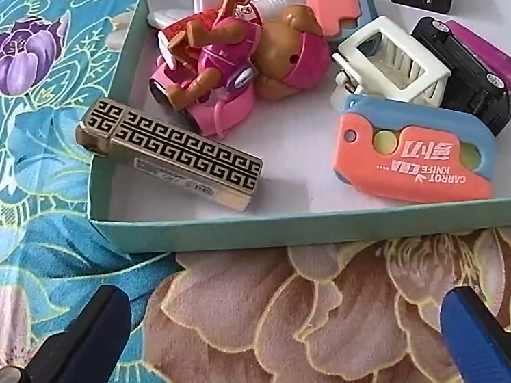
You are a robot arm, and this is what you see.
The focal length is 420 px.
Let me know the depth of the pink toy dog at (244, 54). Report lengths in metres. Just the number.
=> 0.19
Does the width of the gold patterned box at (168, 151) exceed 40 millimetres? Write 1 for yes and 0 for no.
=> 0
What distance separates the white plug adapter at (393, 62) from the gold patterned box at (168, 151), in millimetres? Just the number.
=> 119
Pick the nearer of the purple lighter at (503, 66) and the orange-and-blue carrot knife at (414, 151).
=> orange-and-blue carrot knife
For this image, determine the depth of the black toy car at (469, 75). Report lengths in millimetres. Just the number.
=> 187
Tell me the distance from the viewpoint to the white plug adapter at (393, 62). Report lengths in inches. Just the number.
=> 8
